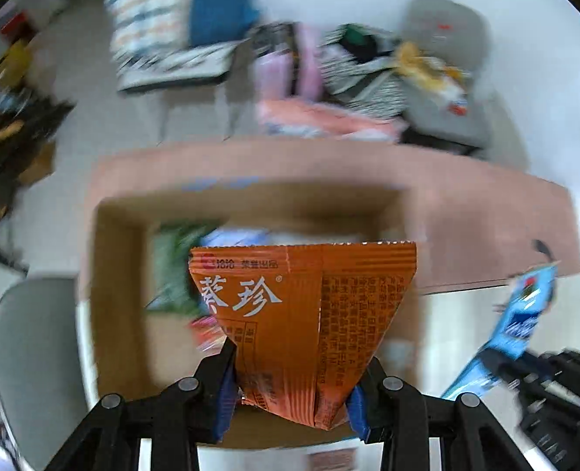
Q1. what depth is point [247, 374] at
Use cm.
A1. approximately 8.5 centimetres

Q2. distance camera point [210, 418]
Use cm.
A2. approximately 5.9 centimetres

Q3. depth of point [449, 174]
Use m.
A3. approximately 0.398 metres

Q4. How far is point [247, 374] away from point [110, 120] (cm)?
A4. approximately 162.9 centimetres

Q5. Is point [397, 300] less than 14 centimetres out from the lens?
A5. yes

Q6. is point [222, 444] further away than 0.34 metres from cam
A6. no

